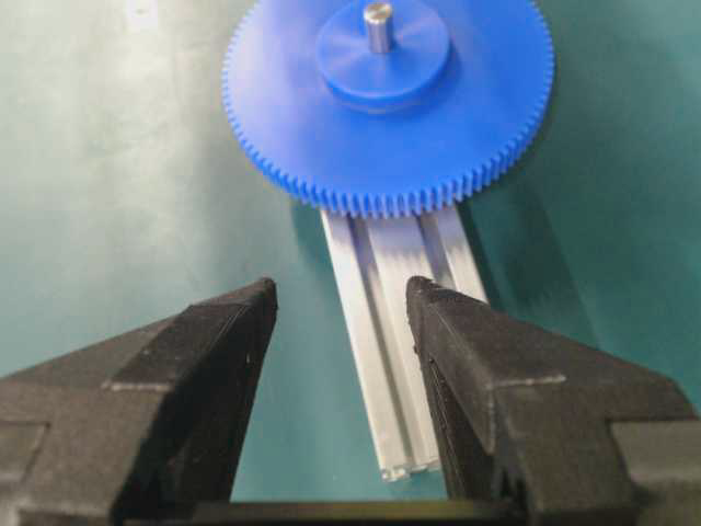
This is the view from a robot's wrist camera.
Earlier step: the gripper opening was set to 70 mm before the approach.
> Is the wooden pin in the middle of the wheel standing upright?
The pin is upright, but it looks like metal, not wood.
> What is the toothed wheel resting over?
A silver metal rail
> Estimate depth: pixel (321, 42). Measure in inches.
12.4 inches or so.
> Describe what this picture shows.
A dark two-fingered gripper is open above a green surface, where a large blue gear with a metal pin at its centre sits over a grooved silver rail.
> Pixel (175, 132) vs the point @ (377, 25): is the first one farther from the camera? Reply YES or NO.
YES
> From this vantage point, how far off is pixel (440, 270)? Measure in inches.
I'd estimate 12.4 inches.
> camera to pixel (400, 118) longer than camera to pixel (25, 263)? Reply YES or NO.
NO
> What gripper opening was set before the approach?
70 mm
